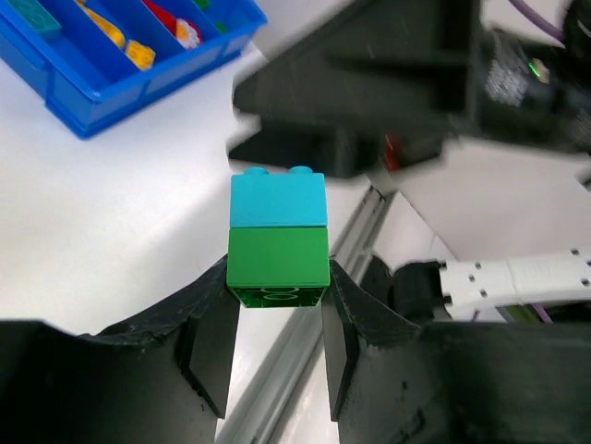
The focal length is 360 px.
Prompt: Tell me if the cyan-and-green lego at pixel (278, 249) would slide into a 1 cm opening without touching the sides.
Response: no

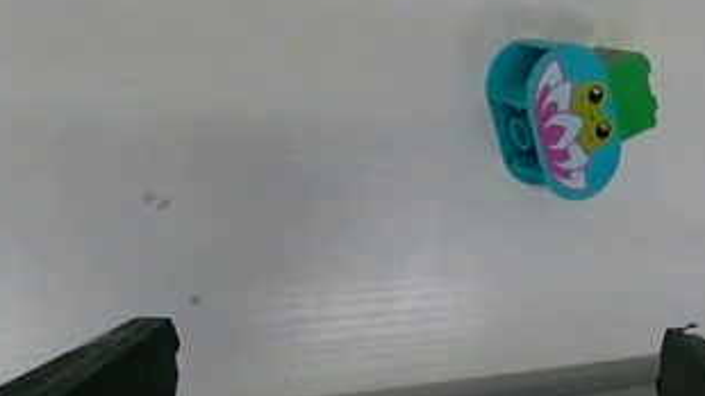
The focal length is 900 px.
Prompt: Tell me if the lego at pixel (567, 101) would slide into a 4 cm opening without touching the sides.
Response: no

